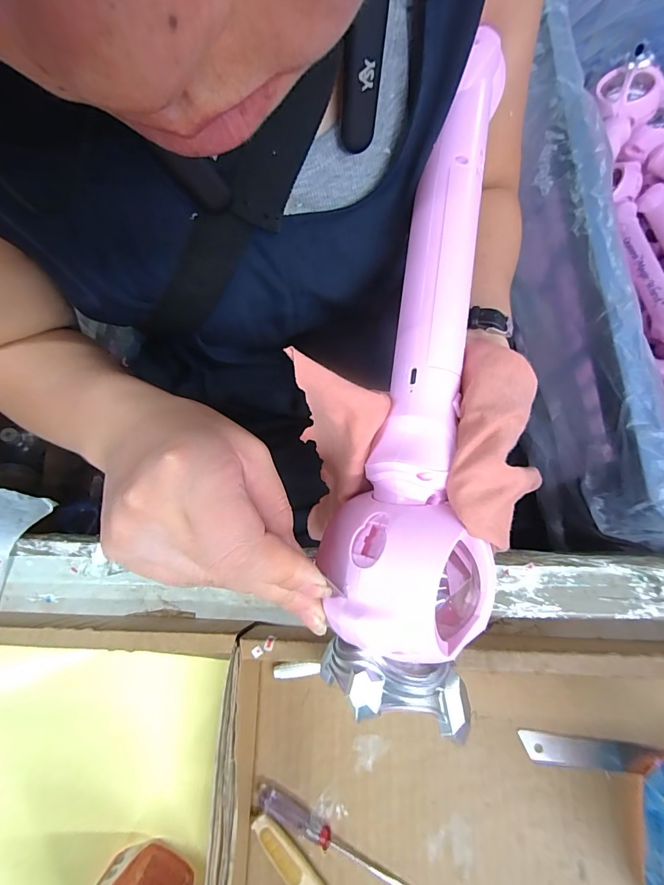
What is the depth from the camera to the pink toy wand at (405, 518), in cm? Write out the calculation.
Edge pixels: (476, 35), (463, 738)
Physical size across the line of sight ≈ 37.4 cm
Size in the image = √((476 − 463)² + (738 − 35)²) = 703 px
Focal length ≈ 390 px
Depth = focal length × physical size ÷ size in the image = 390 × 37.4 ÷ 703 = 20.7 cm
